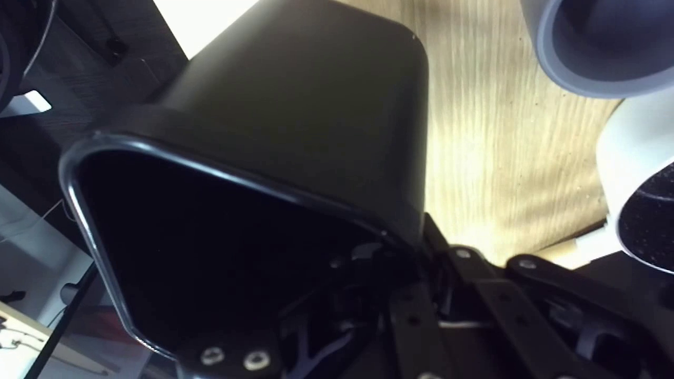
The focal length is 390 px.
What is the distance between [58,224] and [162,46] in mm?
1778

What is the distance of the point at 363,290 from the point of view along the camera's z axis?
0.119 meters

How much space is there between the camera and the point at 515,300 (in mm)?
95

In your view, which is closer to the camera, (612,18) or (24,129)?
(612,18)

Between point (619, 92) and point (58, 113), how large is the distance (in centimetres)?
215.0

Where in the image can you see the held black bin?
(294, 100)

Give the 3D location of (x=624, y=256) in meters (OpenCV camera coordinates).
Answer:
(0.253, 0.057, 0.341)

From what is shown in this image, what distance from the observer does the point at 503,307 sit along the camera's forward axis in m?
0.092

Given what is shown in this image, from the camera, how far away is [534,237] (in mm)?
417

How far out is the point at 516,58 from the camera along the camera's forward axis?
274 mm

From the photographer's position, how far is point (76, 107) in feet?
5.636

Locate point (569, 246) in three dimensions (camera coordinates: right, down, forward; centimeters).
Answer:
(20.2, 4.7, 33.6)

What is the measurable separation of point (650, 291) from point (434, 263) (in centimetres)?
29.7

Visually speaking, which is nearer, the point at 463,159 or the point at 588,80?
the point at 588,80

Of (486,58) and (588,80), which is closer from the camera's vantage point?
(588,80)

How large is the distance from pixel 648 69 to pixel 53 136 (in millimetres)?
2339

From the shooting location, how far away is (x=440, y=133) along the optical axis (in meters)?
0.339

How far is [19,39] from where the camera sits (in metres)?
0.805
